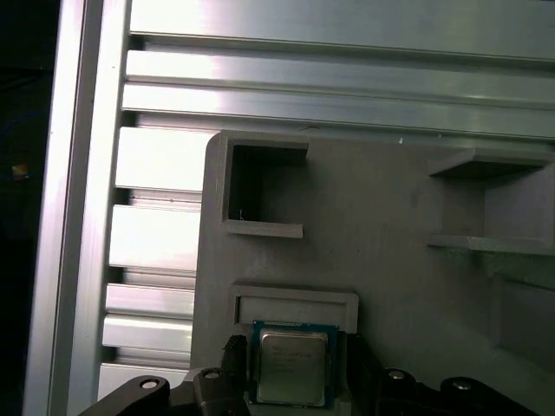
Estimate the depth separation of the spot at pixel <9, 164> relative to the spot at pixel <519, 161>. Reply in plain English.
The spot at pixel <9, 164> is farther from the camera than the spot at pixel <519, 161> by 92.0 centimetres.
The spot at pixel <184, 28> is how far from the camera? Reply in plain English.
Measured from the camera, the spot at pixel <184, 28> is 17.5 centimetres away.
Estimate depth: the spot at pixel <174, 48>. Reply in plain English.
The estimated depth of the spot at pixel <174, 48> from the camera is 17.8 centimetres.
